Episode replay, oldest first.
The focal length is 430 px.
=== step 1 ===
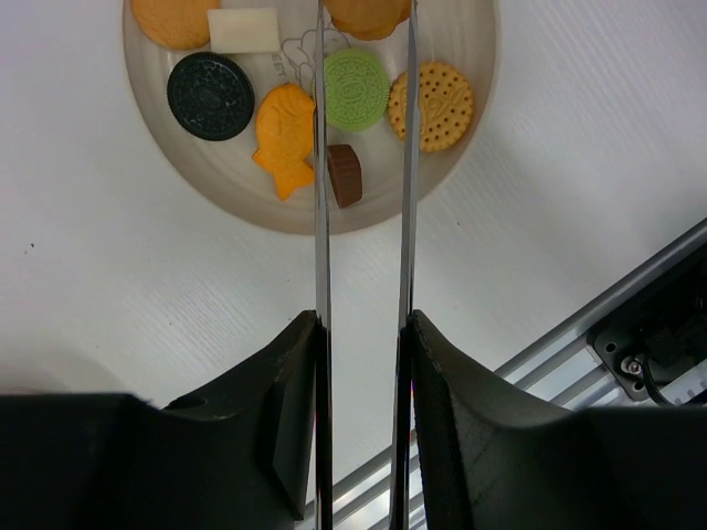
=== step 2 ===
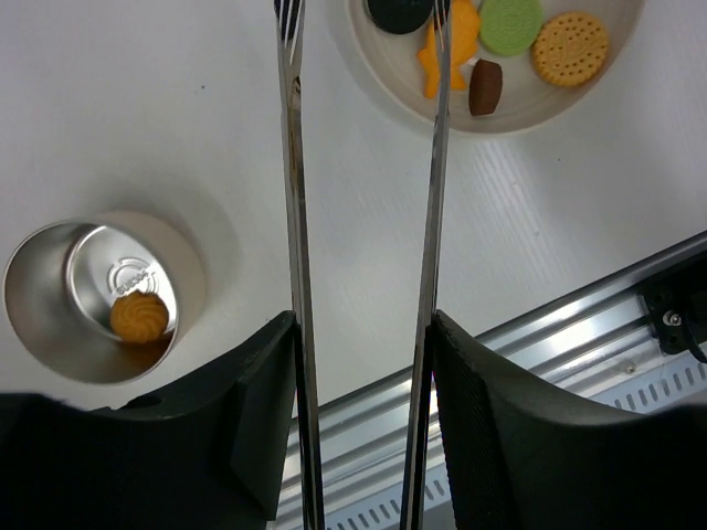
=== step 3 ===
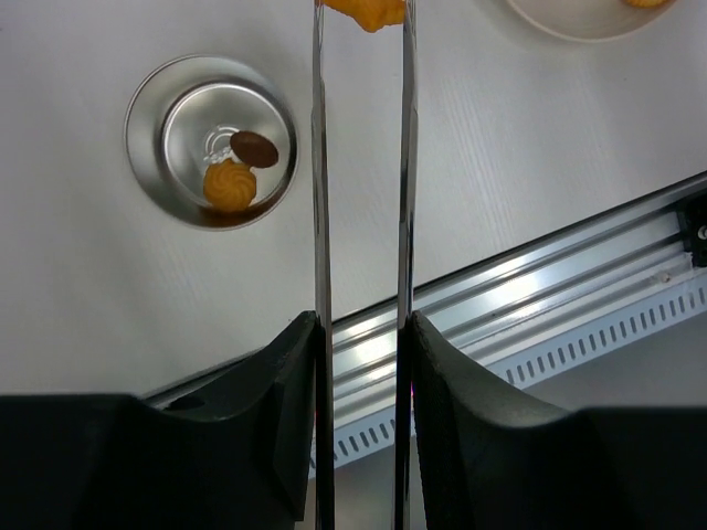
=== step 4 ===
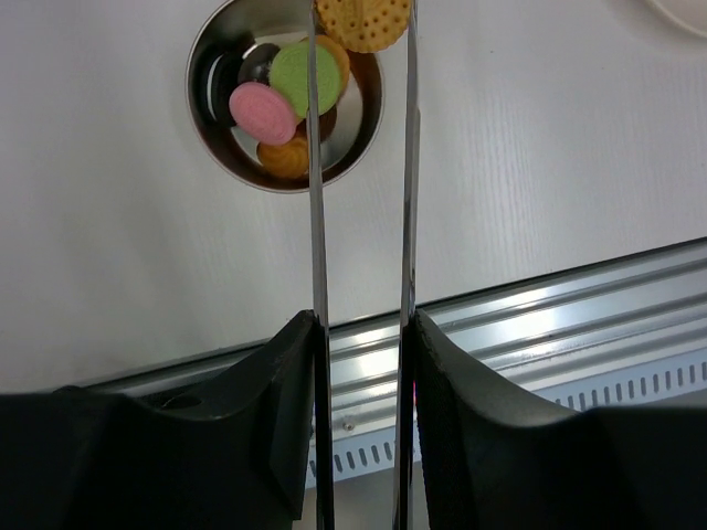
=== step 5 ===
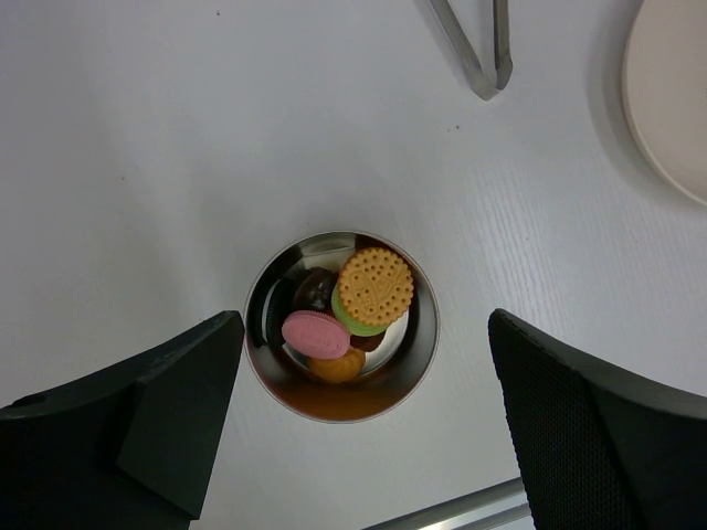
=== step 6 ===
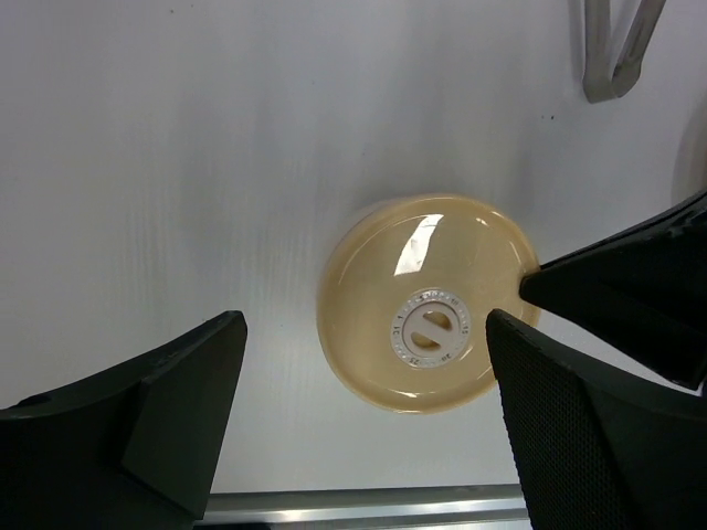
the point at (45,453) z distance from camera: 5.9 centimetres
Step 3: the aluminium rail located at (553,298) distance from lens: 40.6 centimetres
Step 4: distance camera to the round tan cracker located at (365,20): 19.5 centimetres
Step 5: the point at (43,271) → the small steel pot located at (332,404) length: 22.5 centimetres
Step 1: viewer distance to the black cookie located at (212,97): 23.1 centimetres
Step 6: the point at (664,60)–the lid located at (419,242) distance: 23.3 centimetres
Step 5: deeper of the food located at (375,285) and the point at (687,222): the point at (687,222)
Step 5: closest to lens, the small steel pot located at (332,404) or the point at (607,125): the small steel pot located at (332,404)
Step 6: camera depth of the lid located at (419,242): 20.3 centimetres
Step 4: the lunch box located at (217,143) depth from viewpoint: 27.3 centimetres
